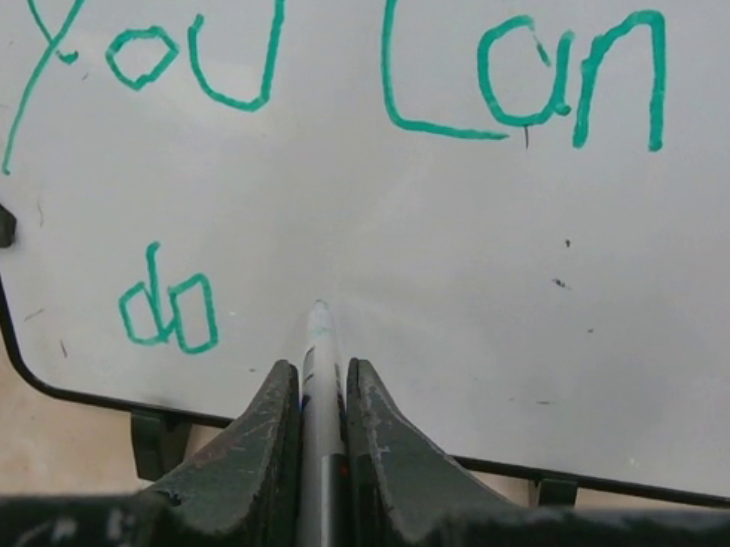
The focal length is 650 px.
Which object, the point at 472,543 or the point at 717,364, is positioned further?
the point at 717,364

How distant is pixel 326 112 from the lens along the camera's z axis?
0.649 ft

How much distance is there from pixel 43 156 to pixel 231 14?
88mm

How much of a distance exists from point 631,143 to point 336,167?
87mm

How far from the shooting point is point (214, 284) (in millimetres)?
234

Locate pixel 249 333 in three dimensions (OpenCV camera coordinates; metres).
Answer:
(-0.044, 0.023, 0.241)

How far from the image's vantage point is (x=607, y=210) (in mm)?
196

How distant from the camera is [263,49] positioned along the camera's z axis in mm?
192

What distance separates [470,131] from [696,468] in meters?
0.147

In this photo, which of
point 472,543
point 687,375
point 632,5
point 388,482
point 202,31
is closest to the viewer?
point 472,543

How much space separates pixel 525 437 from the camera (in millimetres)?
238

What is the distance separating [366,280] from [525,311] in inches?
2.14

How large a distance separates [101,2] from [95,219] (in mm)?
75

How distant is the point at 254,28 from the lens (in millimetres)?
190

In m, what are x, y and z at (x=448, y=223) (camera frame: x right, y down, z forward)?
(0.026, -0.016, 0.207)

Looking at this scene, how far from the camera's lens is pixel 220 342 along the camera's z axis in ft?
0.805

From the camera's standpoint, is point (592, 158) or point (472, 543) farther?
point (592, 158)

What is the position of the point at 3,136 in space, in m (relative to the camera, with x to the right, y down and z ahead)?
(-0.127, -0.048, 0.222)

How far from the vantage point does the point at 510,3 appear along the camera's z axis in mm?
175

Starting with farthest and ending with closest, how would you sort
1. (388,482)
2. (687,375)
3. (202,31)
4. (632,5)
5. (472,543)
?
(687,375) → (202,31) → (632,5) → (388,482) → (472,543)

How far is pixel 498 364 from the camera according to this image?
227 mm

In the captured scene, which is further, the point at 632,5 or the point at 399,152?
the point at 399,152

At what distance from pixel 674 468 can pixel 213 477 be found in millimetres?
207
